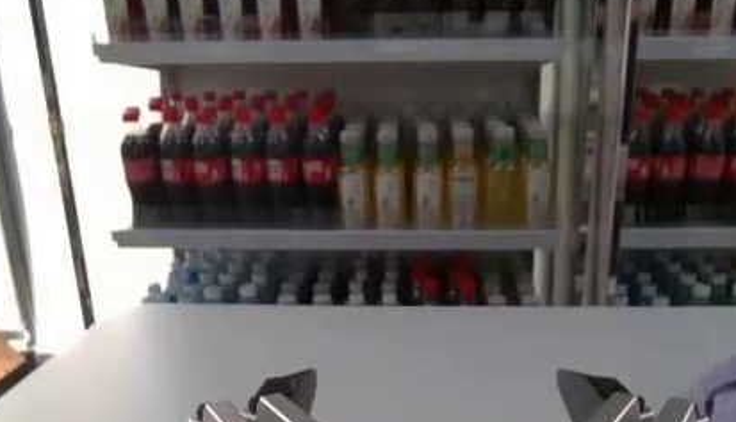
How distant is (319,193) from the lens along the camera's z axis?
46.09 inches

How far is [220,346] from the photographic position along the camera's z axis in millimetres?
572

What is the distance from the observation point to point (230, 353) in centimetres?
55.6

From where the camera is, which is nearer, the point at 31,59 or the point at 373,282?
the point at 373,282

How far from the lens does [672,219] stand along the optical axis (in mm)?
1131

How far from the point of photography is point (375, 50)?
1.09 m

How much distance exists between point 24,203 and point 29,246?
0.14 meters

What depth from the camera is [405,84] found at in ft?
4.72

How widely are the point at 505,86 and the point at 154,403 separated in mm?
1167

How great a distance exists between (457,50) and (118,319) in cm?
74.1

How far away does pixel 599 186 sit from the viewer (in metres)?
1.00

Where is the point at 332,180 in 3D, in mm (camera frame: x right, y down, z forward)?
(-68, -58, 1162)

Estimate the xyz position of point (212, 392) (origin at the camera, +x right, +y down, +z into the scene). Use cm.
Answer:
(-12.9, 15.3, 49.4)

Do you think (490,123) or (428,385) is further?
(490,123)

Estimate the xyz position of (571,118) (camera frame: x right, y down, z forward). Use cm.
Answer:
(38.6, -17.5, 109.0)

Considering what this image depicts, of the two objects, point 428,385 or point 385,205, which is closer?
point 428,385

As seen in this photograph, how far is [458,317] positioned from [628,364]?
0.18 metres

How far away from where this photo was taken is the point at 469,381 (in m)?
0.50

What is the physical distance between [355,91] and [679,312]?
1.00 m

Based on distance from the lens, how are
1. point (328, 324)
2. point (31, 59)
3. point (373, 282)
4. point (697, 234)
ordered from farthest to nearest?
point (31, 59) → point (373, 282) → point (697, 234) → point (328, 324)

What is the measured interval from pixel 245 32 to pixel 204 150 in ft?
0.78

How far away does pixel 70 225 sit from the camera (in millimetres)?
1115

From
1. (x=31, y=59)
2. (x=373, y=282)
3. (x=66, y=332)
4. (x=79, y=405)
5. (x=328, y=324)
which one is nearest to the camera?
(x=79, y=405)
